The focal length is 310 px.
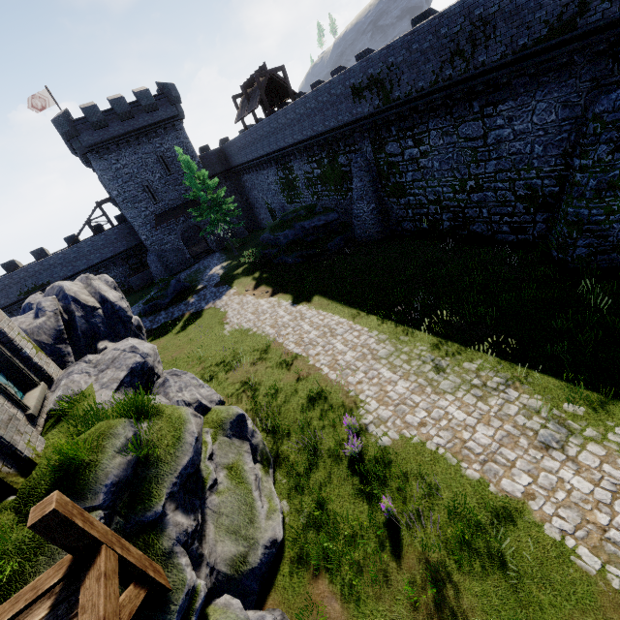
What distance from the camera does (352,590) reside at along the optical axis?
6266mm

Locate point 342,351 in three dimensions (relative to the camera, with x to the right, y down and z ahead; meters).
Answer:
(1.36, 1.72, 12.98)

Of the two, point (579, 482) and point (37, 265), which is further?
point (37, 265)

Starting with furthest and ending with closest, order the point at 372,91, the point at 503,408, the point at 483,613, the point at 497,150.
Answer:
the point at 372,91 > the point at 497,150 > the point at 503,408 > the point at 483,613

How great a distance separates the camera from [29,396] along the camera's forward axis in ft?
27.7

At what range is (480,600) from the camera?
5.56 metres

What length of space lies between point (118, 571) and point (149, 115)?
38.0 meters

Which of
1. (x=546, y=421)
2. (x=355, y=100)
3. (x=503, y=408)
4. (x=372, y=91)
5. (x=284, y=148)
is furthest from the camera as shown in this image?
(x=284, y=148)

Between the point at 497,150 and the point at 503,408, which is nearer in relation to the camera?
the point at 503,408

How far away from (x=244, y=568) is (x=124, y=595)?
2.92 meters

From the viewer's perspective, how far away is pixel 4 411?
6.79m

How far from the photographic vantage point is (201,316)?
72.6 feet

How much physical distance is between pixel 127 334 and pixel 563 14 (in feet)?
63.9

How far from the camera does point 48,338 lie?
1102cm

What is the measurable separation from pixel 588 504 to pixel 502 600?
2567 millimetres

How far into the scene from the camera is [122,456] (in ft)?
20.9

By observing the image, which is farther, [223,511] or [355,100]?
[355,100]

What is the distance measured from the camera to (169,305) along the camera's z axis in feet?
84.4

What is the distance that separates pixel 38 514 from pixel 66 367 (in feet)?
27.8

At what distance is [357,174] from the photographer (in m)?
21.3

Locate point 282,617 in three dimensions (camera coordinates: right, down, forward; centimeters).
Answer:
(-56, 619, 624)

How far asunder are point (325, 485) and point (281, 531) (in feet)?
4.99

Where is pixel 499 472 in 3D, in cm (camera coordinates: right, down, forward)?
(438, 375, 717)
